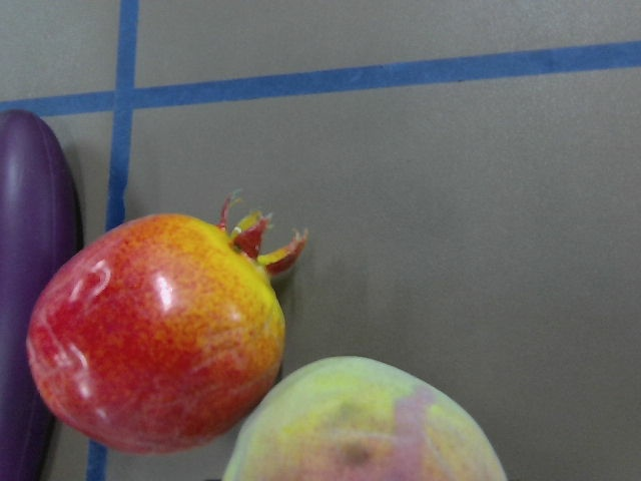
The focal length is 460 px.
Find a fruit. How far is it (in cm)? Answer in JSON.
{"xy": [156, 330], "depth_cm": 12.3}
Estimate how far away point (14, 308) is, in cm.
17.6
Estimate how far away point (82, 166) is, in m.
0.216
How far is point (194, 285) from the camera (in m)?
0.129
